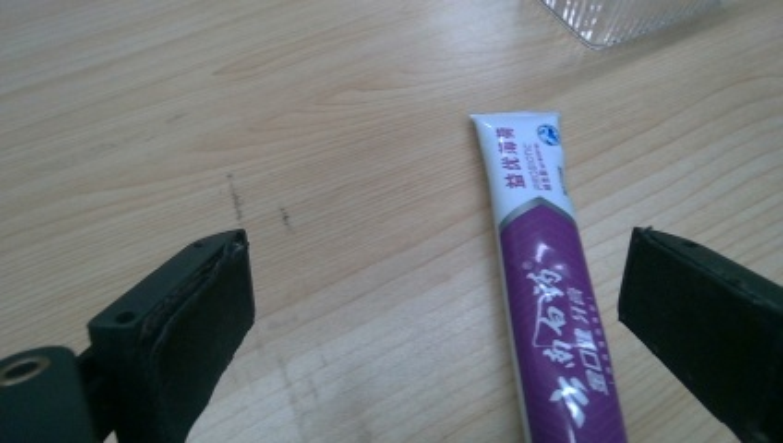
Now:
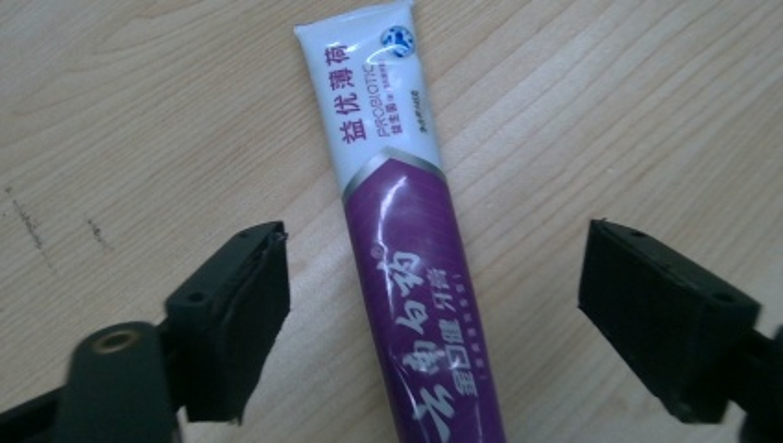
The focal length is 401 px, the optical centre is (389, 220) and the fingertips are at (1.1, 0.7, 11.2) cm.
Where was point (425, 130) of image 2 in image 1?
[566, 194]
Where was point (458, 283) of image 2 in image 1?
[591, 303]
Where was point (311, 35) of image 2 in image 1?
[483, 120]
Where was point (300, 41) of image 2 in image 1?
[474, 122]
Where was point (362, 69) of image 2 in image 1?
[523, 145]
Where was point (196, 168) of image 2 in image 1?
[374, 190]
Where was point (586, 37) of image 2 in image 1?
[688, 163]
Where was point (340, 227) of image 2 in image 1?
[483, 255]
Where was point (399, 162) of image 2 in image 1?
[547, 208]
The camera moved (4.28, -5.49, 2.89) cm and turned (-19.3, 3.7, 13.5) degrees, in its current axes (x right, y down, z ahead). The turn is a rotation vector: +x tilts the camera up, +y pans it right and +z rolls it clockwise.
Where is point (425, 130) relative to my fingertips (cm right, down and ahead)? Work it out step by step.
Match in image 1: (566, 194)
Lens distortion: small
Corrected for the turn = (566, 194) rotated by (19.3, -3.7, -13.5) degrees = (524, 11)
Disparity in y = 11 - 130 = -119 px
Pixels from centre = 11 - 220 = -209 px
Depth = (focal length · move down - pixels from centre · move ahead) / disparity = (401 · (-5.49) - (-209) · 2.89) / (-119) = (-2201.49 - (-604.01)) / (-119) = -1597.48 / (-119) = 13.4 cm
Right of the camera = (x - centre x) · depth / focal length = (425 - 389) · 13.4 / 401 = 1.2 cm
Down from the camera = (y - centre y) · depth / focal length = (130 - 220) · 13.4 / 401 = -3.0 cm
From the fingertips = (right, down, depth) - fingertips = (1.2, -3.0, 13.4) - (1.1, 0.7, 11.2) = (0.1, -3.7, 2.2) cm
Between the fingers? no
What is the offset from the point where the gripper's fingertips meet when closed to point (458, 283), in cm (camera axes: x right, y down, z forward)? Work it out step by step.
Match in image 1: (591, 303)
Lens distortion: small
Corrected for the turn = (591, 303) rotated by (19.3, -3.7, -13.5) degrees = (558, 122)
Disparity in y = 122 - 283 = -161 px
Pixels from centre = 122 - 220 = -98 px
Depth = (focal length · move down - pixels from centre · move ahead) / disparity = (401 · (-5.49) - (-98) · 2.89) / (-161) = (-2201.49 - (-283.22)) / (-161) = -1918.27 / (-161) = 11.9 cm
Right of the camera = (x - centre x) · depth / focal length = (458 - 389) · 11.9 / 401 = 2.0 cm
Down from the camera = (y - centre y) · depth / focal length = (283 - 220) · 11.9 / 401 = 1.9 cm
From the fingertips = (right, down, depth) - fingertips = (2.0, 1.9, 11.9) - (1.1, 0.7, 11.2) = (0.9, 1.2, 0.7) cm
Between the fingers? maybe
